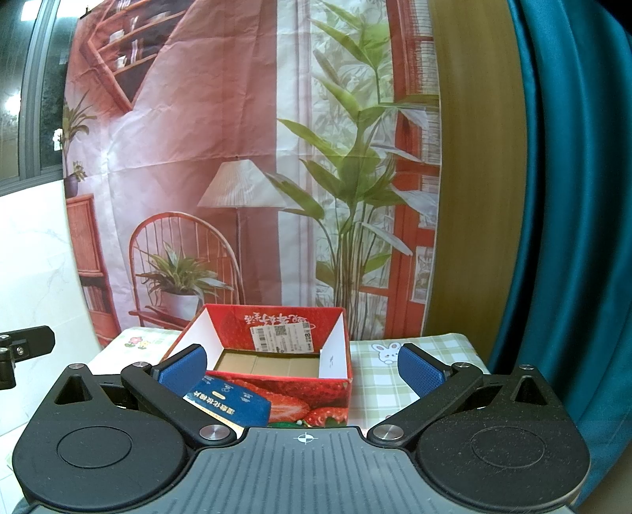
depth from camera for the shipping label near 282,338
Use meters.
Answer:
~0.628 m.
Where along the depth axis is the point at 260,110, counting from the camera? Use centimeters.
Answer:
~62.1 cm.
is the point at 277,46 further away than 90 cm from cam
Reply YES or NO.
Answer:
NO.
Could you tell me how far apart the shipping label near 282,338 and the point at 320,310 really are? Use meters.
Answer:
~0.104 m.
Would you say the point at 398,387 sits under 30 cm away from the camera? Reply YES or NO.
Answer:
NO.
